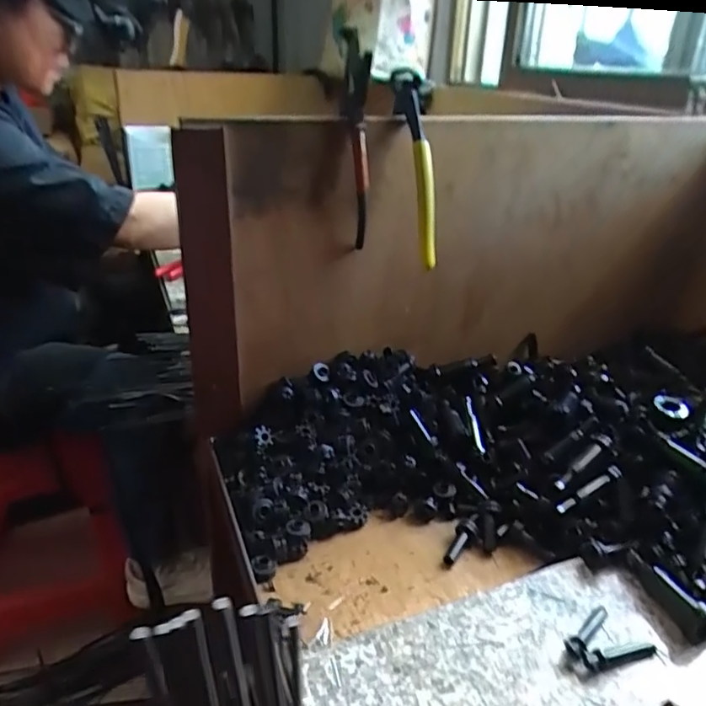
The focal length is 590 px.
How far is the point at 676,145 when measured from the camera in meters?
0.63

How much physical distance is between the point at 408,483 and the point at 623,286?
38.8cm

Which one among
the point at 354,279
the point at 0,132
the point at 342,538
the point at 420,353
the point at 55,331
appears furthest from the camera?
the point at 55,331

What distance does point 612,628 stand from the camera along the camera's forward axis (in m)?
0.38

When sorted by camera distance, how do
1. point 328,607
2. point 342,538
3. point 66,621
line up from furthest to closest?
point 66,621 > point 342,538 > point 328,607

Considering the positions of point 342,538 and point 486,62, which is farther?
point 486,62

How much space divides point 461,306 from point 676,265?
32.1 centimetres

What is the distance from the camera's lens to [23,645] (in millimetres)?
1211

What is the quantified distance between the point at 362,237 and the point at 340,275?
0.04 m

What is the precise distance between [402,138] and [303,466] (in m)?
0.29

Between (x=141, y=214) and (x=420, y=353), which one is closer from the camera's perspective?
(x=420, y=353)

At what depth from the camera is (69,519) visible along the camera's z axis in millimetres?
1476

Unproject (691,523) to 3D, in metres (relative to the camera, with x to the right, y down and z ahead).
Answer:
(0.242, 0.122, 0.420)

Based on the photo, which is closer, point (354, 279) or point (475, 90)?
point (354, 279)

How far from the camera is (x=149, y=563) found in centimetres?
120.6

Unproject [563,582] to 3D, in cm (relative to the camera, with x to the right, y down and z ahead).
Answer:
(14.6, 15.9, 40.7)

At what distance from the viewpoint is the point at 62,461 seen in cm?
122.8

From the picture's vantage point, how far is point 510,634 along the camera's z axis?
1.208ft

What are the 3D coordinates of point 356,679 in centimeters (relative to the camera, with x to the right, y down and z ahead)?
(0.2, 18.8, 33.9)

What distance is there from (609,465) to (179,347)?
1.643 feet

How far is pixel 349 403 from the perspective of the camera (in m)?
0.53

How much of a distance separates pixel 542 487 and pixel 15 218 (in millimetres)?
852

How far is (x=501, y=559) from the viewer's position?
0.46 meters
